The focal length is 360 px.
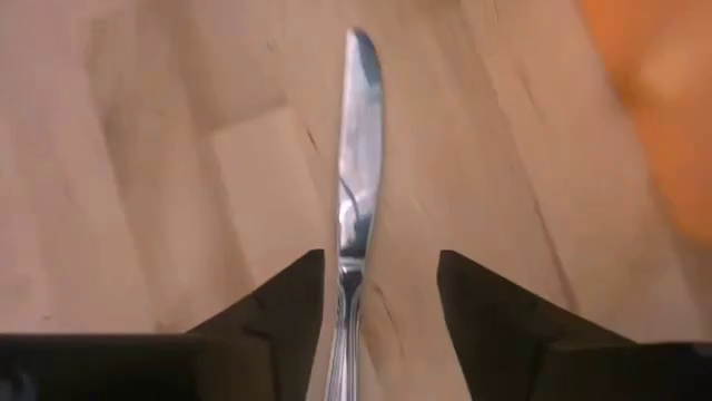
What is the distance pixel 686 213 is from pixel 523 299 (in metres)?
0.134

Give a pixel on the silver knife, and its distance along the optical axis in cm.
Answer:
(354,167), 16.6 cm

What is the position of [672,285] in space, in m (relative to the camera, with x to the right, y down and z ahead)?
(0.135, 0.035, 0.151)

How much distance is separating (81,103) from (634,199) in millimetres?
265

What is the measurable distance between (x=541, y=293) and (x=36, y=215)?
24.2cm

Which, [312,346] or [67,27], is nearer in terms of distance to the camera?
[312,346]

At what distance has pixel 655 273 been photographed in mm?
152

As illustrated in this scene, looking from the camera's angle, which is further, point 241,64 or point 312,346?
point 241,64

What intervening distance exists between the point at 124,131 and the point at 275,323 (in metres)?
0.162

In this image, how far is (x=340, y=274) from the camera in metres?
0.162

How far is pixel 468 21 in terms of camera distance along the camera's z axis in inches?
6.61

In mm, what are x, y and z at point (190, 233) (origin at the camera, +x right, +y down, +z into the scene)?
(-77, 14, 170)

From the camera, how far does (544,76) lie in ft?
0.535

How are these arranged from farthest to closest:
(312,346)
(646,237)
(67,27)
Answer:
(67,27), (646,237), (312,346)

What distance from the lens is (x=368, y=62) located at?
0.170 metres

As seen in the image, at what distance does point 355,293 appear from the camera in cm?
16.1

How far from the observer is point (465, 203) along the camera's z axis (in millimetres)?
161

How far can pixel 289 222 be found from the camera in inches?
6.56
